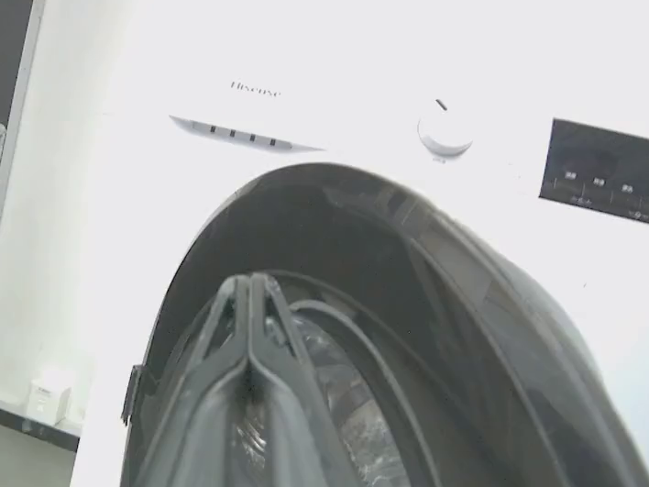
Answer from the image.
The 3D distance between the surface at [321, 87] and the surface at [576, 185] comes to 268 millimetres.
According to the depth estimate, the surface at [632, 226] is 459 millimetres from the camera.
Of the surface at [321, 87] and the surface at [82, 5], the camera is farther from the surface at [82, 5].
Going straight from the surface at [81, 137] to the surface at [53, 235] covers 254 millimetres.
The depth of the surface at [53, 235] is 1038 millimetres.
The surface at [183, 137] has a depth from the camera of 475 millimetres.
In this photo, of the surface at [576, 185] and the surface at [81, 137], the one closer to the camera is the surface at [576, 185].
